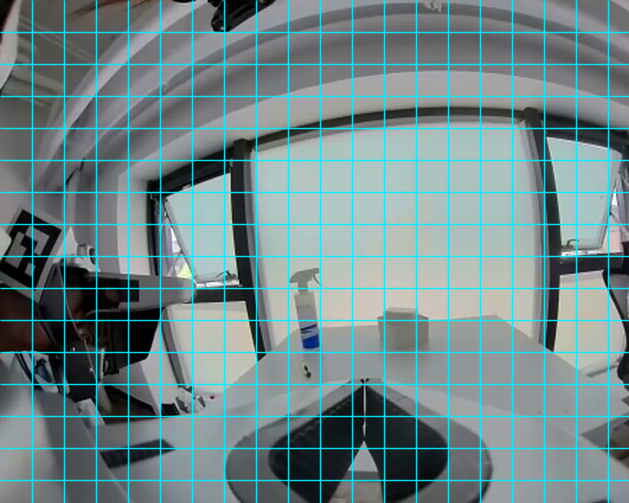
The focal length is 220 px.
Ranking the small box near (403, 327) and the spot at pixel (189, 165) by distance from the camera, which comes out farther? the spot at pixel (189, 165)
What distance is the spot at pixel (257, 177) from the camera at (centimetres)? about 134.7 cm
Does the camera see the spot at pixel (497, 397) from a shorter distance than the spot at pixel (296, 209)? yes
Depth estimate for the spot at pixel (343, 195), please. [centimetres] about 115.8 cm
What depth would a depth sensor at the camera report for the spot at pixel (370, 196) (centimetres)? about 110.5 cm
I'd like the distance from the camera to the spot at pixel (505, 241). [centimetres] about 84.6 cm
